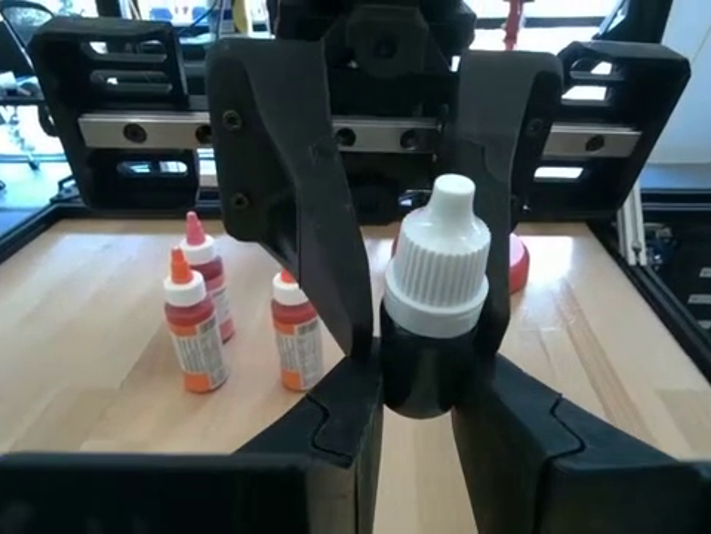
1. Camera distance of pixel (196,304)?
About 34 centimeters from the camera.
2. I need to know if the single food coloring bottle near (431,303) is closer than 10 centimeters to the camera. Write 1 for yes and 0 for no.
1
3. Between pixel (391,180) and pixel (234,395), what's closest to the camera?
Pixel (391,180) is the nearer one.
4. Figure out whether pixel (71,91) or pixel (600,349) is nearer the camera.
Pixel (71,91) sits closer.
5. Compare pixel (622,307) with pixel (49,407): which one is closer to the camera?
It's pixel (49,407).
